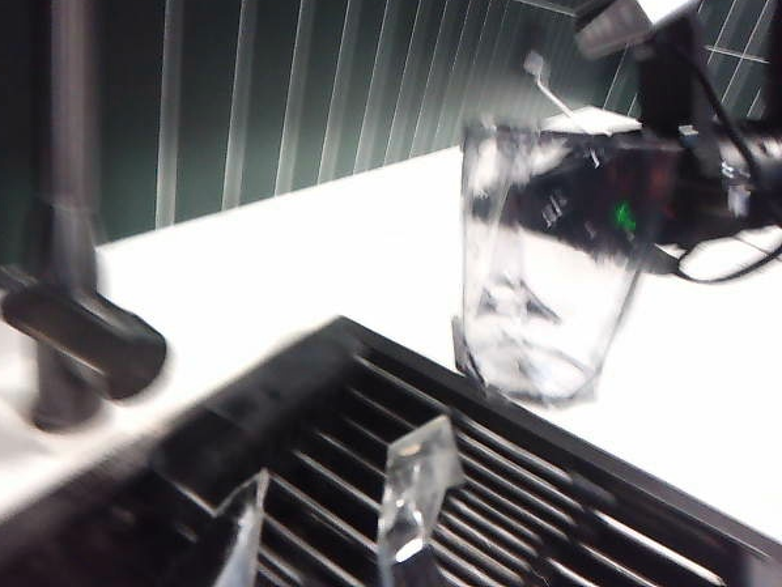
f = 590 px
Input: how far is the slatted rack at column 494, row 510 off the gripper centerline, left or right?
Output: Right by 10.0 centimetres
Input: Tell me the along-axis distance from the gripper's tips to the slatted rack at column 494, row 510.
Output: 25.4 centimetres
